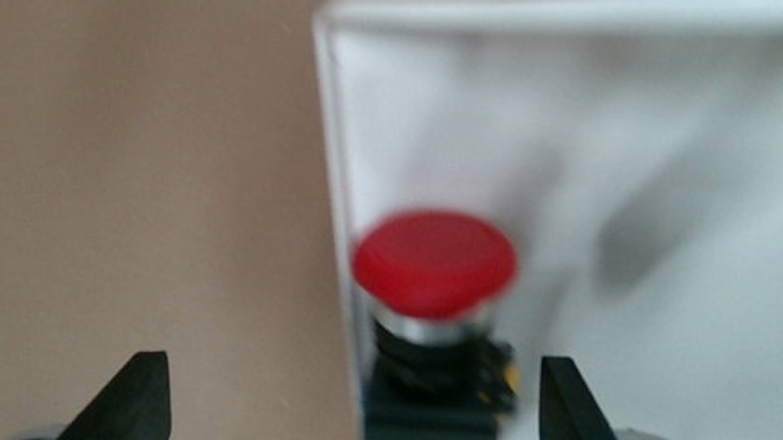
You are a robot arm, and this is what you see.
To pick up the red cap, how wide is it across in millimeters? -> Approximately 50 mm.
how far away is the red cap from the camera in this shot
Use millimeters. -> Approximately 182 mm.
